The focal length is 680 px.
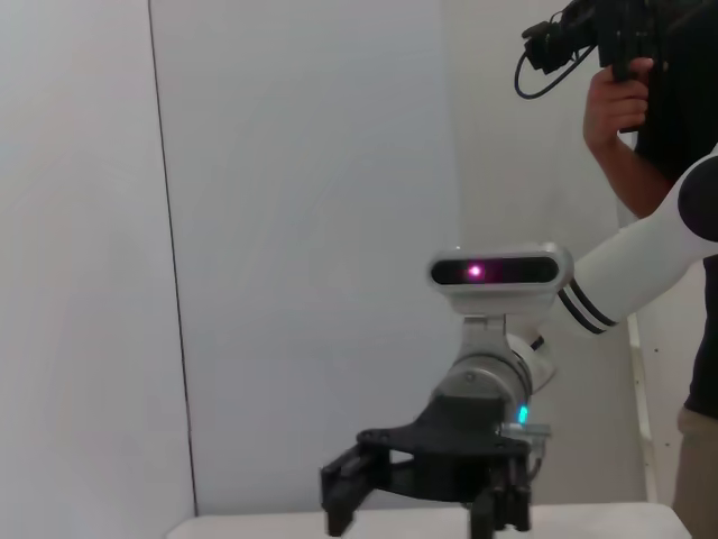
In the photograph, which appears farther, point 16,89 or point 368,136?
point 368,136

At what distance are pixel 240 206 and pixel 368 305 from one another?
218 mm

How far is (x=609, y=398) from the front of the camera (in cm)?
163.9

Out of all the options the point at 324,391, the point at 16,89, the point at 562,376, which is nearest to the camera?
the point at 16,89

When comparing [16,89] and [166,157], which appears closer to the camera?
[16,89]

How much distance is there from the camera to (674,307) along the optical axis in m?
1.582

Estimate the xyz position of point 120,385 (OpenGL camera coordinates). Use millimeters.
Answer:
(-257, -126, -765)

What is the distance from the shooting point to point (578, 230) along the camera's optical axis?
1.799m

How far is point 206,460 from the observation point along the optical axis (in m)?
0.899

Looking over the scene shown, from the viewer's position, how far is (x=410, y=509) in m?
0.839

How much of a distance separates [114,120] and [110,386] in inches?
12.34

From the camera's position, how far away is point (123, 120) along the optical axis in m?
0.838

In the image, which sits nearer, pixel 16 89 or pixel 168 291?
pixel 16 89

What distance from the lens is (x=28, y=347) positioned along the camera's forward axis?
2.084ft

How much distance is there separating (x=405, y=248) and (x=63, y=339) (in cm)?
42.3

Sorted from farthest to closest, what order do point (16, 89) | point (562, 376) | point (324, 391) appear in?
point (562, 376), point (324, 391), point (16, 89)

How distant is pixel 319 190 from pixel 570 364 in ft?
3.276

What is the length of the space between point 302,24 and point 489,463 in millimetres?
710

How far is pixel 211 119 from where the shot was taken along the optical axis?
3.039 feet

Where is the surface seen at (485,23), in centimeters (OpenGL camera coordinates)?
(35.7, 66.8, -184.2)

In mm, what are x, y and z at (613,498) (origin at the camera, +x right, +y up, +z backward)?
(617, -532, -1628)

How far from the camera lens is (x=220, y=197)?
3.012ft

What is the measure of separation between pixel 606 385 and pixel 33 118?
139.6 centimetres
